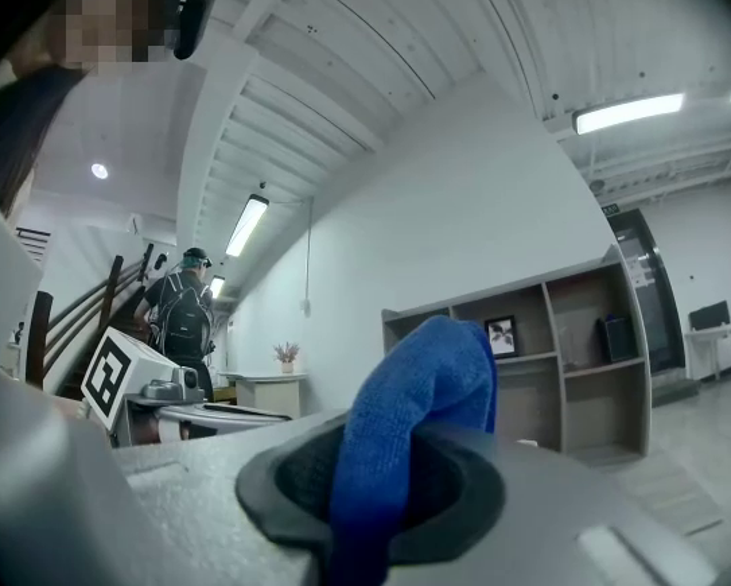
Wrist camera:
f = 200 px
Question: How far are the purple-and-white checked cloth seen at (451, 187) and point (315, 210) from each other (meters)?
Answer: no purple-and-white checked cloth in this image

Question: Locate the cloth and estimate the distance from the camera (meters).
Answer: (408, 430), 0.067 m

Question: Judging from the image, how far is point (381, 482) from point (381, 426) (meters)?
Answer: 0.022 m

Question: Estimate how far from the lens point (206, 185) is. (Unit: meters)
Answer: 1.784 m

